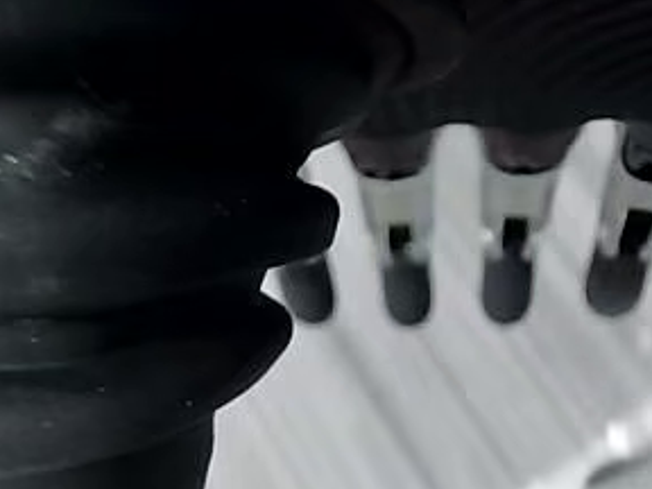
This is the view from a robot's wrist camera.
additional distance the spot at x=374, y=98 beyond the spot at x=59, y=7: 24 millimetres
the spot at x=562, y=107 depth (from camera): 87 millimetres
the spot at x=290, y=472 camera range: 681 millimetres
viewer distance to the spot at x=16, y=82: 48 millimetres
shallower of the spot at x=21, y=376 and the spot at x=304, y=485: the spot at x=21, y=376
